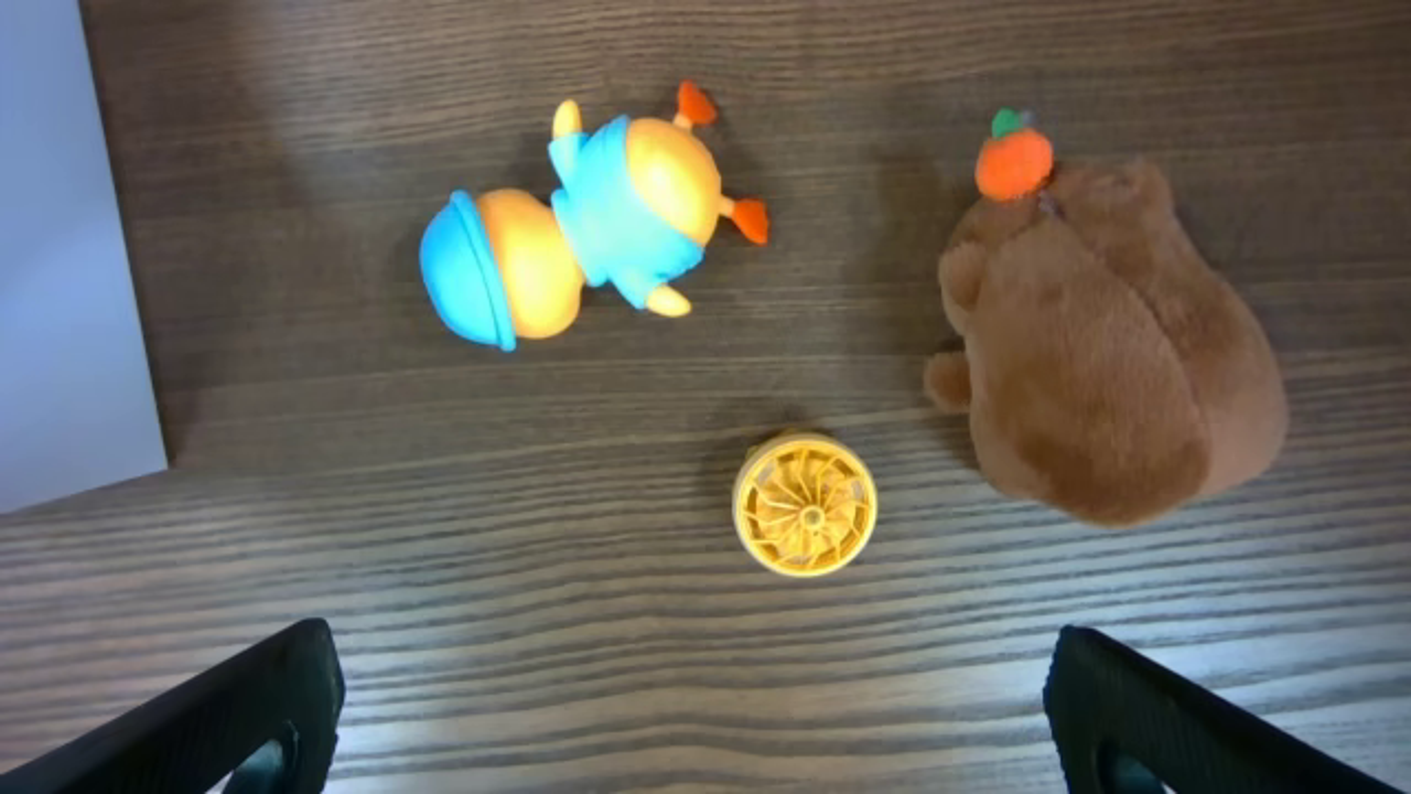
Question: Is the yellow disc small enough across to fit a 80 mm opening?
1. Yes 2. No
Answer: 1

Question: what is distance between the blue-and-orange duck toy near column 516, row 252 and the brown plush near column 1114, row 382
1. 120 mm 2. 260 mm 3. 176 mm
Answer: 3

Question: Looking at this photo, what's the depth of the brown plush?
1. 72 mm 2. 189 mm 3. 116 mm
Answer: 2

